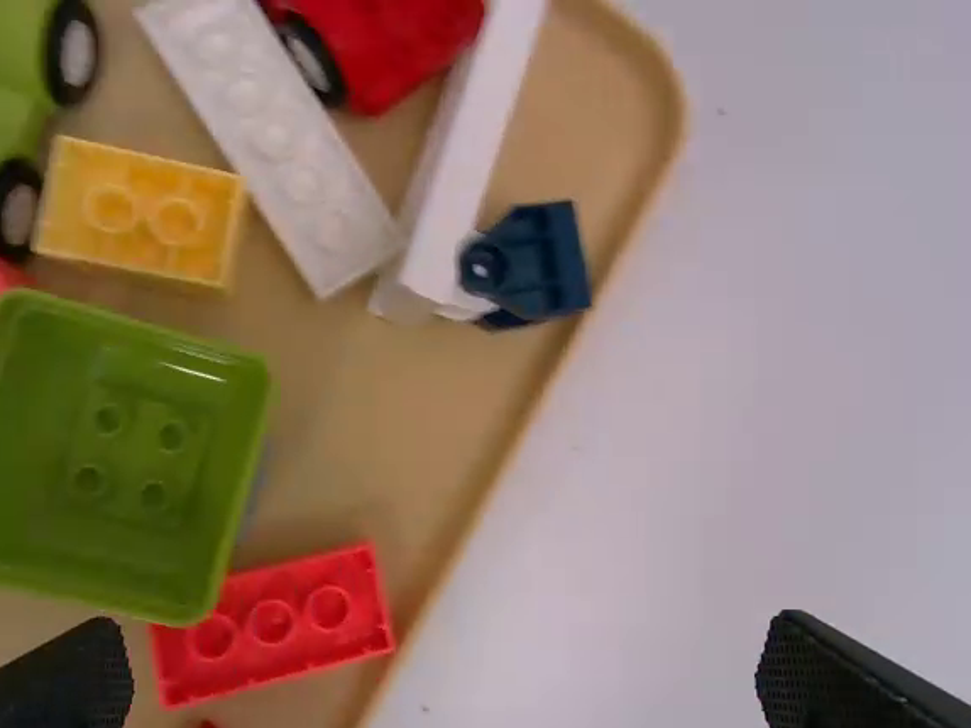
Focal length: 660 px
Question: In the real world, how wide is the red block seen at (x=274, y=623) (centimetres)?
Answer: about 3.1 centimetres

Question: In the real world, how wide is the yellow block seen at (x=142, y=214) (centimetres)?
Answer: about 3.3 centimetres

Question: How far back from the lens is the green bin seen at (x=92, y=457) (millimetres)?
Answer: about 159 millimetres

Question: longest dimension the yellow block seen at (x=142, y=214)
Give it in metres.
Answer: about 0.050 metres

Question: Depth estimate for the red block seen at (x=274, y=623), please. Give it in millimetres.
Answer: about 185 millimetres

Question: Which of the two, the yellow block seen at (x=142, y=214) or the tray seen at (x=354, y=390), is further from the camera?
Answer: the tray

